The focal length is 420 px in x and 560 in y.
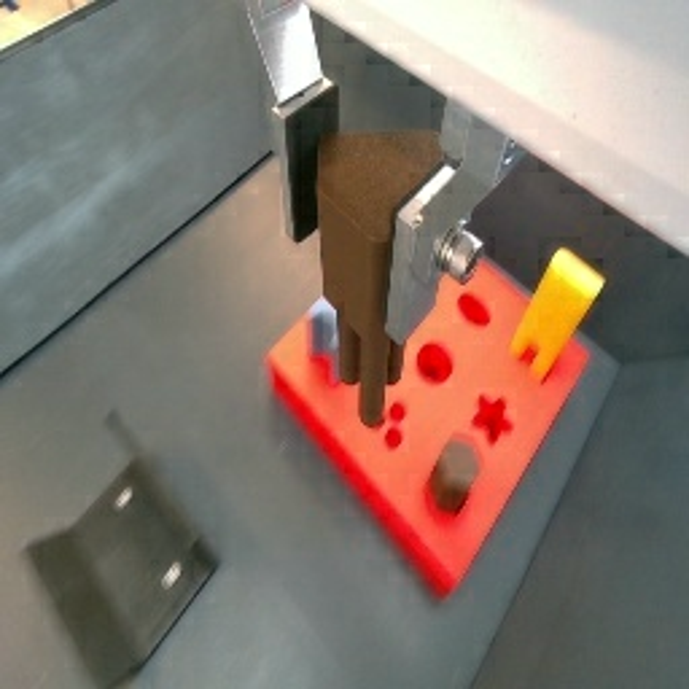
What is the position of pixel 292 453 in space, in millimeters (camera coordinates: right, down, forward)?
(-45, 83, 427)

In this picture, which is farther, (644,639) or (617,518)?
(617,518)

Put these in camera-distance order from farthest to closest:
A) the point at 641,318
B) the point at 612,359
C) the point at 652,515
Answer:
1. the point at 612,359
2. the point at 641,318
3. the point at 652,515

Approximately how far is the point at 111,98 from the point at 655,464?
645 millimetres

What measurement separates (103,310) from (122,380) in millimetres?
83

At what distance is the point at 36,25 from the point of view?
18.09 inches

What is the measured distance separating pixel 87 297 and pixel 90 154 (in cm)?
12.6

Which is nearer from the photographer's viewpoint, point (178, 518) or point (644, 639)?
point (644, 639)

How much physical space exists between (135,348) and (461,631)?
15.75 inches

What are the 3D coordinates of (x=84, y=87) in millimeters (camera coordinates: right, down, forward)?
(-294, -225, 485)

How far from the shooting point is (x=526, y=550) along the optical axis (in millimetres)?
390

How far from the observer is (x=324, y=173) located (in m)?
0.13

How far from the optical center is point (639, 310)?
436mm

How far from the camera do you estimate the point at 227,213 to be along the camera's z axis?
1.849 feet

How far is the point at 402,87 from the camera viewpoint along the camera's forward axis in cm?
53.9

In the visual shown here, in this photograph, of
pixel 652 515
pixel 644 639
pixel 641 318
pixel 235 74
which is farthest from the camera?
pixel 235 74

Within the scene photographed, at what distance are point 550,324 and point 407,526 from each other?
0.18 m

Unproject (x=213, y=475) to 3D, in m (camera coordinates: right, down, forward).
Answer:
(-0.122, 0.098, 0.417)

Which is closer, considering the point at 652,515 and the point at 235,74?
the point at 652,515

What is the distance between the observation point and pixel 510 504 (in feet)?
1.34

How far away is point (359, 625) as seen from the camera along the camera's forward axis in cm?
36.3

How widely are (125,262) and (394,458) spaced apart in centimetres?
37.5

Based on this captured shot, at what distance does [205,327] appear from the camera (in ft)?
1.60
